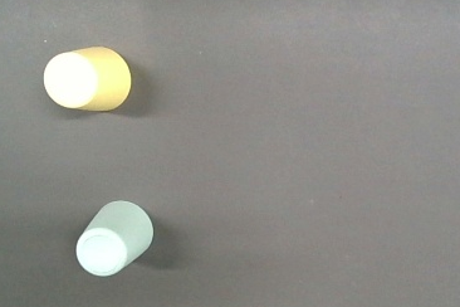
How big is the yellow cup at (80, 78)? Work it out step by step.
Physical size ≈ 9.8 cm
Edge pixels: (44, 78), (130, 78)
Apparent size = 130 − 44 = 86 px
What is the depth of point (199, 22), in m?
0.570
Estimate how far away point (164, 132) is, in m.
0.594
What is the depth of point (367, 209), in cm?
61.5
